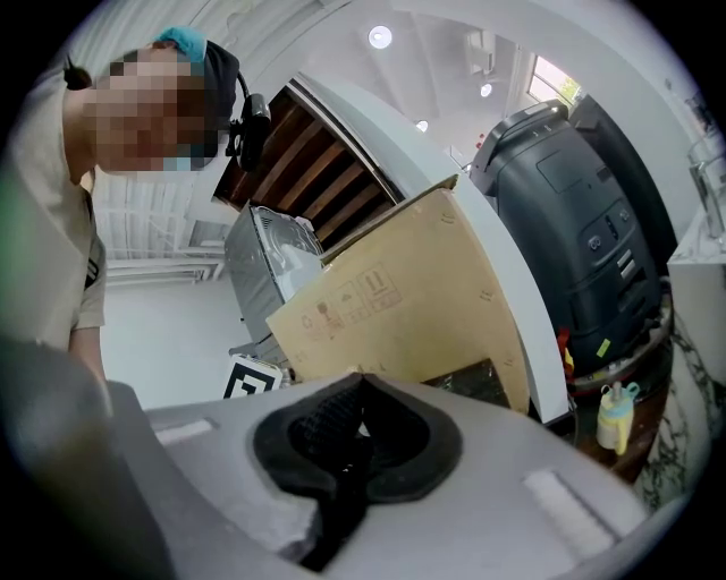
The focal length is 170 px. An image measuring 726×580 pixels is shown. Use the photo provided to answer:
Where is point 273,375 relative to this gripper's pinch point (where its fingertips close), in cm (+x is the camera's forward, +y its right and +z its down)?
(6.3, -9.7, 4.4)

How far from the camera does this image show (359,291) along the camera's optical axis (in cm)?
29.4

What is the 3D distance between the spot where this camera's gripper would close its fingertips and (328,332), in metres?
0.254

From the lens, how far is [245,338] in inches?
89.91

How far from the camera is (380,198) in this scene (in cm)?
186.1

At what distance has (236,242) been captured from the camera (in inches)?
40.89

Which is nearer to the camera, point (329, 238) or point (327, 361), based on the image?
point (327, 361)

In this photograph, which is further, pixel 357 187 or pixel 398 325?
pixel 357 187

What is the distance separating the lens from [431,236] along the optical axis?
23.2 centimetres

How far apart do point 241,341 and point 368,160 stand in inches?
117.67

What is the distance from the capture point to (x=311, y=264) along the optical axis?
111.5 centimetres

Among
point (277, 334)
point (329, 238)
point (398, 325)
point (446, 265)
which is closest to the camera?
point (446, 265)

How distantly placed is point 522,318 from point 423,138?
0.605m

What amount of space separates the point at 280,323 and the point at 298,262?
0.698 m

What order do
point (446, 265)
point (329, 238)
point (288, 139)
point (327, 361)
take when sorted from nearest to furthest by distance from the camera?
point (446, 265) < point (327, 361) < point (288, 139) < point (329, 238)

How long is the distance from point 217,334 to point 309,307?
8.668ft

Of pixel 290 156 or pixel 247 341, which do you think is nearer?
pixel 290 156

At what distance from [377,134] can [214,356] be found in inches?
114.80

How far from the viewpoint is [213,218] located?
4.852 feet

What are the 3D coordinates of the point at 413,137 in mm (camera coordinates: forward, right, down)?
(431, 157, -495)

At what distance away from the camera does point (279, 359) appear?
93.3 centimetres

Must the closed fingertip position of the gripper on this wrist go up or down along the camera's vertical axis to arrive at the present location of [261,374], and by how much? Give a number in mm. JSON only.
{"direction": "down", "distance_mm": 43}

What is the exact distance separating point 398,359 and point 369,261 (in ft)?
0.603

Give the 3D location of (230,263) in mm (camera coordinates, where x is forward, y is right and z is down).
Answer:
(1098, -1018, -207)

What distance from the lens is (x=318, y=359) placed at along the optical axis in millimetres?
388

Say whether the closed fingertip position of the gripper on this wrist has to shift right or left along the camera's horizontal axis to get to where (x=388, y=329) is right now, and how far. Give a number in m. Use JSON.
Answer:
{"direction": "right", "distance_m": 0.048}

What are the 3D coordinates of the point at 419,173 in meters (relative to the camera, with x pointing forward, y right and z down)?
(0.487, 0.179, -0.386)
